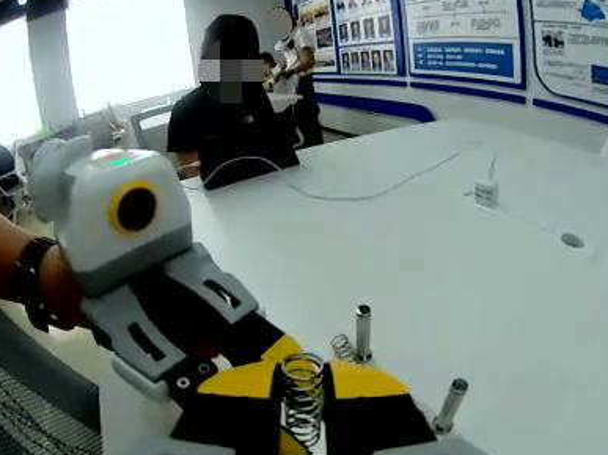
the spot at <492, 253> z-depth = 0.378m
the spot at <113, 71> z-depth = 3.523m
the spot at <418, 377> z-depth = 0.245m
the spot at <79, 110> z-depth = 3.500m
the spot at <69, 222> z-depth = 0.128m
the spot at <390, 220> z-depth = 0.489m
